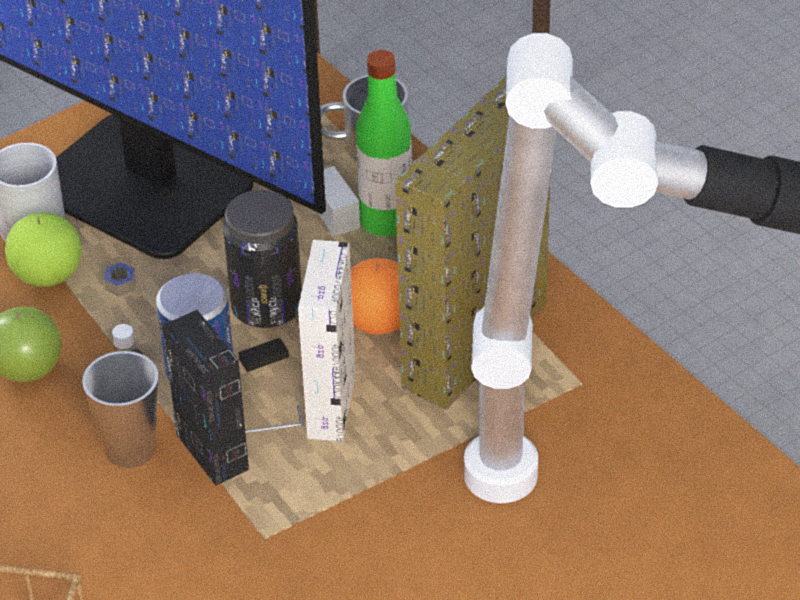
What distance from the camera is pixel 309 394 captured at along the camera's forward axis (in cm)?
250.7

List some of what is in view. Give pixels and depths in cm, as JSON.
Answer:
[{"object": "cup", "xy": [124, 406], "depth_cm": 245.5}, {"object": "nut", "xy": [120, 284], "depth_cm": 270.1}]

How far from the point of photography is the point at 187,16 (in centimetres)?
258.7

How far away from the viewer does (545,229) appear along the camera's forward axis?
260.4 centimetres

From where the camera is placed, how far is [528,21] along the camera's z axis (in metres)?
4.22

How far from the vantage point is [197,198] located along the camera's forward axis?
9.218ft

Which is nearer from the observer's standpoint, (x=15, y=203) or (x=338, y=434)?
(x=338, y=434)

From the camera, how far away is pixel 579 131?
211.8cm

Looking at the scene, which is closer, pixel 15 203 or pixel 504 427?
pixel 504 427

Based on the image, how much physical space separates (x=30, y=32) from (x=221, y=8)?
332 mm

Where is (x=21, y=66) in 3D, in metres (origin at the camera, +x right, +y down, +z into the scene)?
(-0.435, -0.268, 2.835)

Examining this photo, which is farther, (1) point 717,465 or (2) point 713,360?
(2) point 713,360

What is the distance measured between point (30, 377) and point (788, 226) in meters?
0.85

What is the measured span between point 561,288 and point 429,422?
0.810 feet

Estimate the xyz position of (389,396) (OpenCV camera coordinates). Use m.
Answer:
(-0.011, 0.101, 2.596)

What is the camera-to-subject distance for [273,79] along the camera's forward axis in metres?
2.56

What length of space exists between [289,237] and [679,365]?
0.43 m

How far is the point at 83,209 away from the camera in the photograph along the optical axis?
2.80 m
